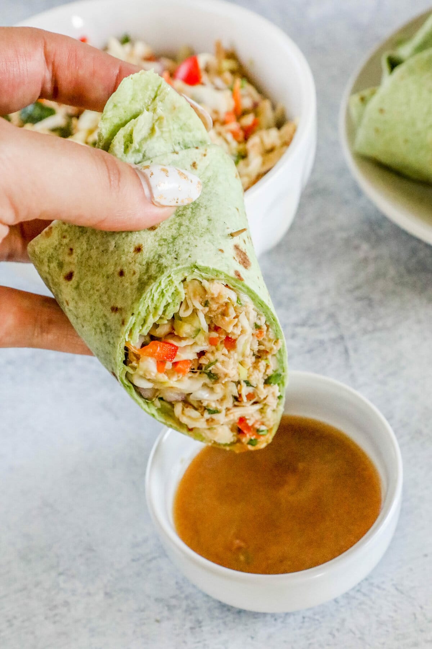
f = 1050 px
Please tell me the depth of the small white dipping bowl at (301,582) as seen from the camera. 33.7 centimeters
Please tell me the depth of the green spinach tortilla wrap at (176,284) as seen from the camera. 32.9 centimeters
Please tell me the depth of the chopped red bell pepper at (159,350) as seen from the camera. 33.9 centimeters
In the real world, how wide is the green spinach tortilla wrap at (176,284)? 6.5 centimeters
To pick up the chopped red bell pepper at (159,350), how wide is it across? 0.7 centimeters
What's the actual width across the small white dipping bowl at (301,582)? 8.5 centimeters
